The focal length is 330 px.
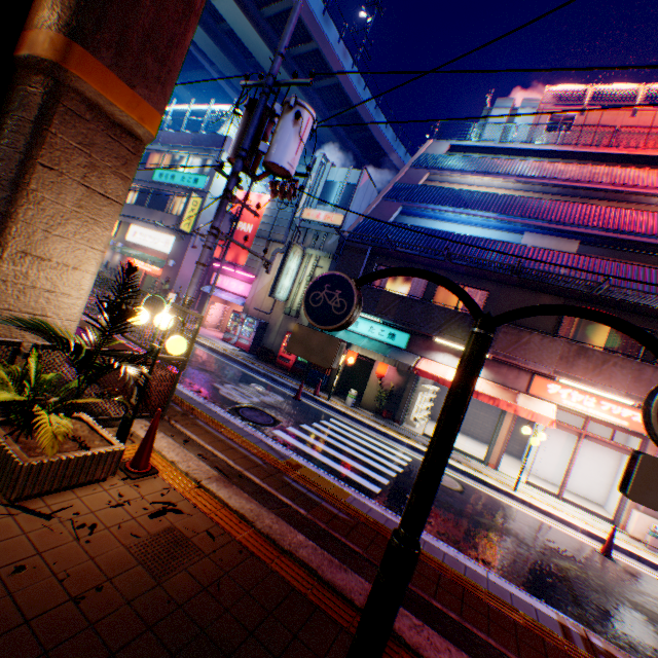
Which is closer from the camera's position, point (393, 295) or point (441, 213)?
point (393, 295)

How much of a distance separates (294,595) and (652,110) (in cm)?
2660

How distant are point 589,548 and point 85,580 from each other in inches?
459

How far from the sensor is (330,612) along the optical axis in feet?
10.9

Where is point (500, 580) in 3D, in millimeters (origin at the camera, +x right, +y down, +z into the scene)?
(2803, 4116, 5387)

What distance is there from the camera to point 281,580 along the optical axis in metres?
3.51

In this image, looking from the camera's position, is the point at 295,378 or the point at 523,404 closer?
the point at 523,404

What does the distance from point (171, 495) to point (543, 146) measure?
2367cm

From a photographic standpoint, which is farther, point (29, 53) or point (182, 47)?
point (182, 47)

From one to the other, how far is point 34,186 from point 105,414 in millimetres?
3645

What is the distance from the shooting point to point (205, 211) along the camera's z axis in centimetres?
2211

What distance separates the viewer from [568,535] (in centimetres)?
934

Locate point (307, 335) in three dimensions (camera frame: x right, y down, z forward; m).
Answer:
(-0.20, 0.06, 3.06)

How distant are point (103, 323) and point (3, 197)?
1963mm

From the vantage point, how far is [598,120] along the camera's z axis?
18406 millimetres

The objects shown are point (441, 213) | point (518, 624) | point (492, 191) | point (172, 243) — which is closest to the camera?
point (518, 624)

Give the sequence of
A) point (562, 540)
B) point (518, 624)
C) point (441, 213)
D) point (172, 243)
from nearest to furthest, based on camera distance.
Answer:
point (518, 624) → point (562, 540) → point (441, 213) → point (172, 243)

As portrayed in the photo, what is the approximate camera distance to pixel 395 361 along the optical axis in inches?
556

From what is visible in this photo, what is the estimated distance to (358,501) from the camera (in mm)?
6293

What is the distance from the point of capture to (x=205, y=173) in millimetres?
23375

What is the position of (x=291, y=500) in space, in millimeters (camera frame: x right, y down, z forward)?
(-624, 2847, 5473)

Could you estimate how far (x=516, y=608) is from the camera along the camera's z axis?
480 cm

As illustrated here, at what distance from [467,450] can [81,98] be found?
1642cm
